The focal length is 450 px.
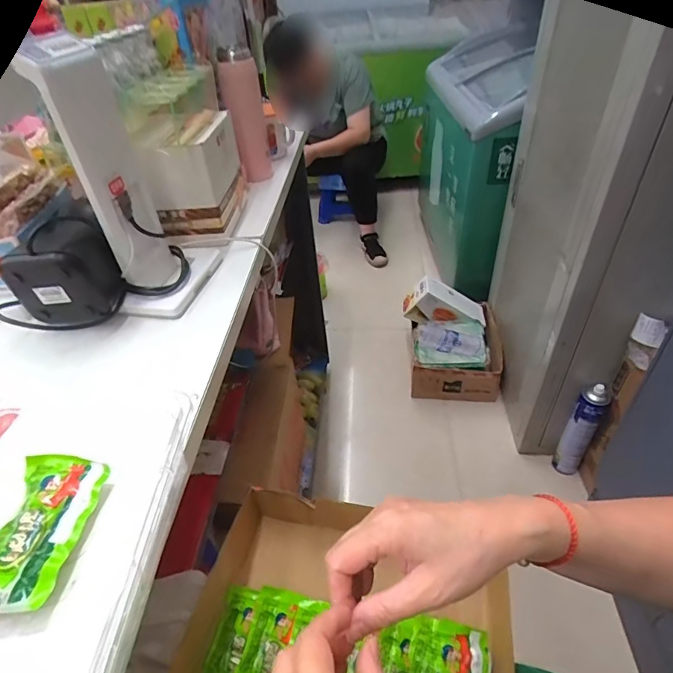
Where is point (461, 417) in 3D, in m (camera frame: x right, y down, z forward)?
(0.432, 0.280, 1.539)

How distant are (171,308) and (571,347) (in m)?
1.006

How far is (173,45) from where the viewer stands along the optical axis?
2.029 ft

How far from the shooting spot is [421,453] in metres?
1.444

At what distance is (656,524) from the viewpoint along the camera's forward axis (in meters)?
0.307

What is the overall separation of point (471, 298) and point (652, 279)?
89.1 centimetres

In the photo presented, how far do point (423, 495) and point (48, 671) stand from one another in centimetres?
123.6

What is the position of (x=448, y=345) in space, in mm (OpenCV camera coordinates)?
(397, 33, 1573)

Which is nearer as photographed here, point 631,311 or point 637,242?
point 637,242

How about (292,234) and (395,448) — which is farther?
(395,448)

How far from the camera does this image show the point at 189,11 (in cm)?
61.7

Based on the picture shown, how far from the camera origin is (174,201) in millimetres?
586

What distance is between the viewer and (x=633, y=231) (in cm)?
87.4

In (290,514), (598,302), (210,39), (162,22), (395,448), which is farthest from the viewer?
(395,448)

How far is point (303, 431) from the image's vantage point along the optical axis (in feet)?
4.296

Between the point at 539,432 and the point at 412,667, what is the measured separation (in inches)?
42.63

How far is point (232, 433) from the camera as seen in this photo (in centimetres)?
80.3

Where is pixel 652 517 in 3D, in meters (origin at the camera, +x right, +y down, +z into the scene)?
(0.224, 0.128, 0.315)

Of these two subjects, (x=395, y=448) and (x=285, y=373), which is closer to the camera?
(x=285, y=373)

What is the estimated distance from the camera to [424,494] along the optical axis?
1.375 m

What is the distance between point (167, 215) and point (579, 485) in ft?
4.261

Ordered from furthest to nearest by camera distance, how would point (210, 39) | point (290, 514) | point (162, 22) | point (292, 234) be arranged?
1. point (292, 234)
2. point (210, 39)
3. point (162, 22)
4. point (290, 514)

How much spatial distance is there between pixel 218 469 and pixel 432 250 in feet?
7.895
